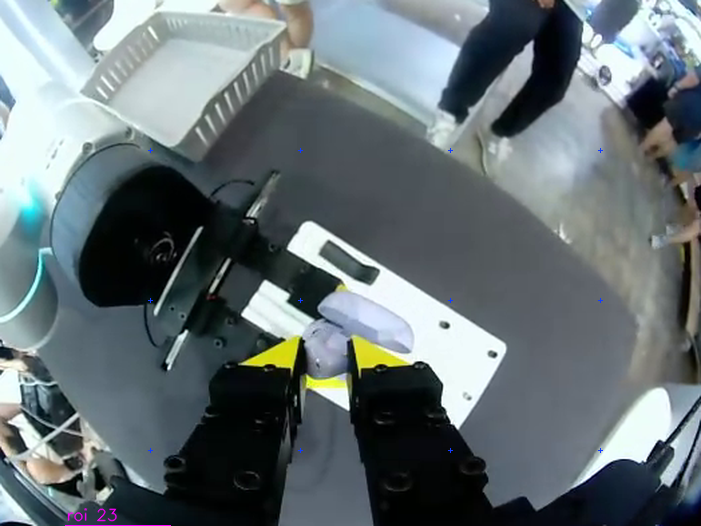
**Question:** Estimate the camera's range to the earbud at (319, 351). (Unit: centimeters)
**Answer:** 10.9 cm

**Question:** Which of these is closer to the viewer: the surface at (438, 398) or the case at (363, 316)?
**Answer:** The surface at (438, 398)

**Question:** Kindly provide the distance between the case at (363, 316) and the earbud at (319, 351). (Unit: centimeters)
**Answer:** 2.5 cm

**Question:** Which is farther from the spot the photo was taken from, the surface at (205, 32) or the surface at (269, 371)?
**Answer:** The surface at (205, 32)

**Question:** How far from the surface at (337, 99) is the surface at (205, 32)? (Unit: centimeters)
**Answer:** 29.0 cm

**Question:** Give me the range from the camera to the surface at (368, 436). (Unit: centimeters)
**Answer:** 6.7 cm

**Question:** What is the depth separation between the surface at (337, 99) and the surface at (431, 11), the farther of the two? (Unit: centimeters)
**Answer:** 88.9 cm

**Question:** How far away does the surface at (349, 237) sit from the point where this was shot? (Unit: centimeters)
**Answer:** 31.7 cm

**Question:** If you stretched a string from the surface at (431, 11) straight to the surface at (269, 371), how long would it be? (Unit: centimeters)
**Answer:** 208.1 cm

